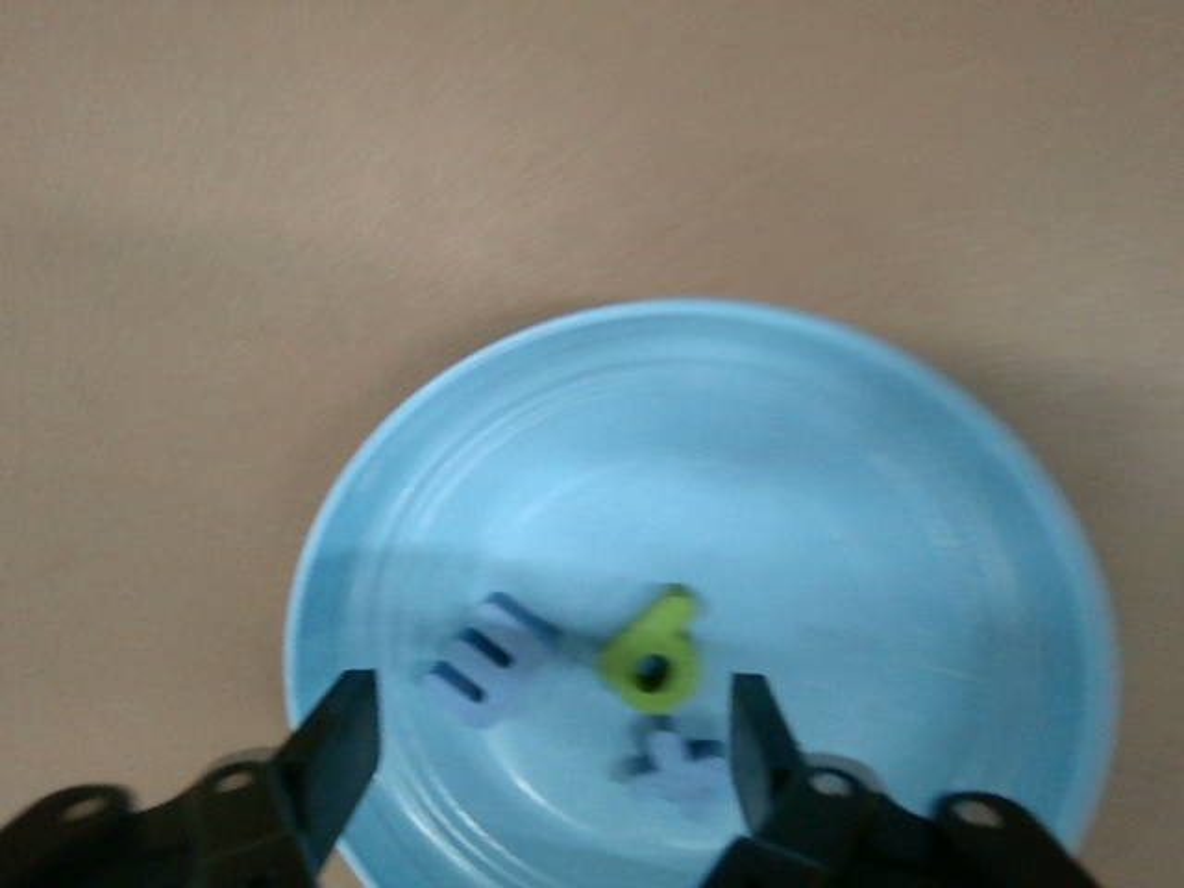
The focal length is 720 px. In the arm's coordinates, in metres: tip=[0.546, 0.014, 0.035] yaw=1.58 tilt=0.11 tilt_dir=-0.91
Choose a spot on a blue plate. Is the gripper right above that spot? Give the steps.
Blue plate: pixel (881, 555)
Going straight down, the gripper lands at: (571, 656)
Error right in the image ≈ 0.081 m
Error up in the image ≈ 0.030 m
Image right, in the arm's axes = (cos(yaw), sin(yaw)) = (cos(1.58), sin(1.58)) = (-0.009, 1.000)
Image up, in the arm's axes = (-sin(yaw), cos(yaw)) = (-1.000, -0.009)
Move = error right × image right + error up × image up = 0.081 × (-0.009, 1.000) + 0.030 × (-1.000, -0.009) = (-0.031, 0.081) m
New position = tip + move = (0.546, 0.014) + (-0.031, 0.081) = (0.515, 0.095) m
Length of the move = √((-0.031)² + 0.081²) = 0.087 m
Lined up (within 0.02 m)? 0.087 ≥ 0.02, so no
